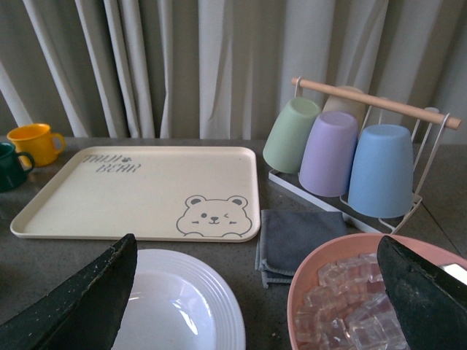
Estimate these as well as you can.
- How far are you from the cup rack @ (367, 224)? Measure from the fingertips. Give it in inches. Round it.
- About 15 inches.
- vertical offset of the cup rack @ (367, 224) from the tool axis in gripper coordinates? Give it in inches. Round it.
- 8 inches down.
